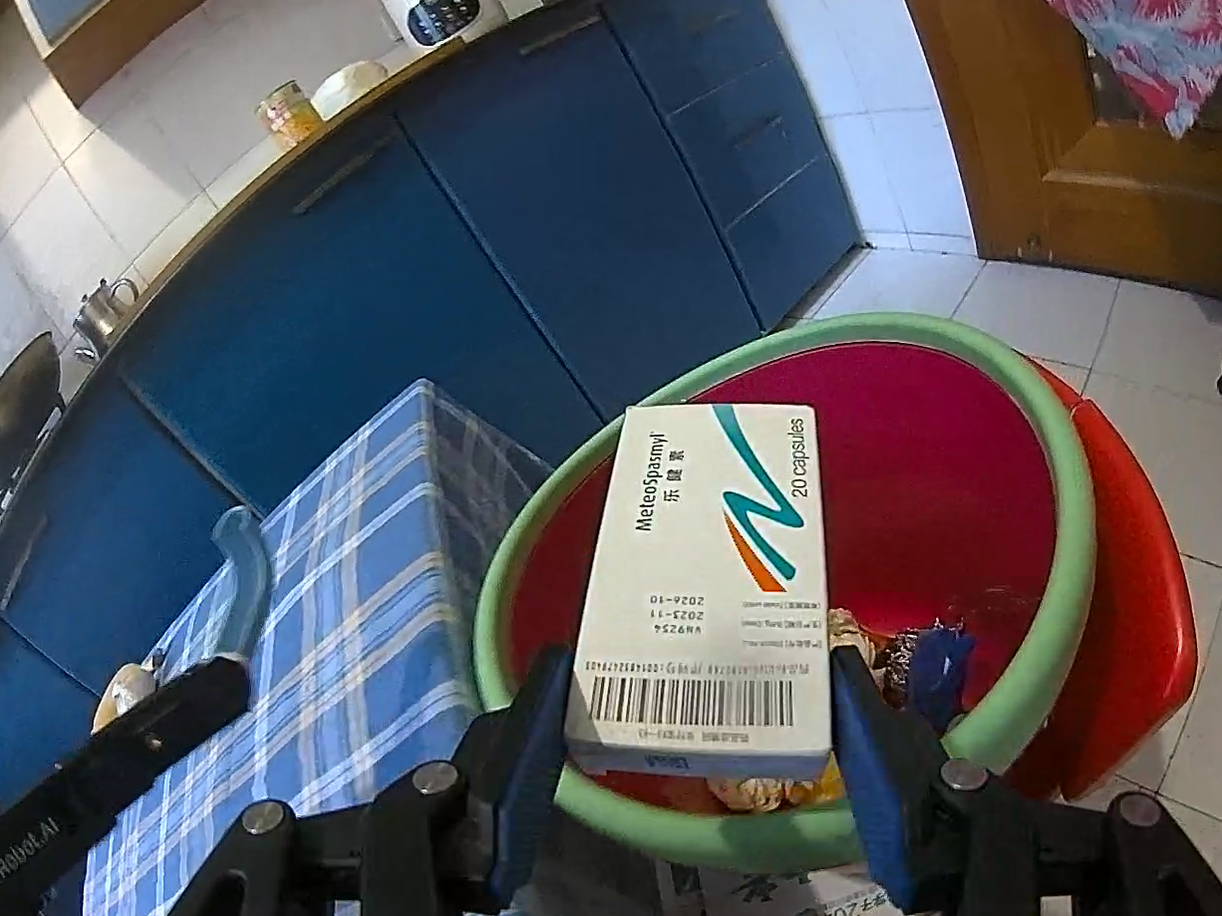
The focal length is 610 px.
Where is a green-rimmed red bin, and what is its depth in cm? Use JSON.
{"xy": [1007, 362], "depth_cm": 20.9}
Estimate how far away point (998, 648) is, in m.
0.33
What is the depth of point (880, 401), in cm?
29.6
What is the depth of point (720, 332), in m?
1.10
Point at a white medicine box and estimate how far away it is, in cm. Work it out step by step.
Position in the image: (708, 580)
Edge pixels: (587, 587), (827, 592)
Span in pixels = sqrt((827 - 587)^2 + (592 - 587)^2) = 240 px
Physical span: about 4.8 cm
Distance = focal length * physical span / span in pixels = 610 * 4.8 / 240 = 12.2 cm
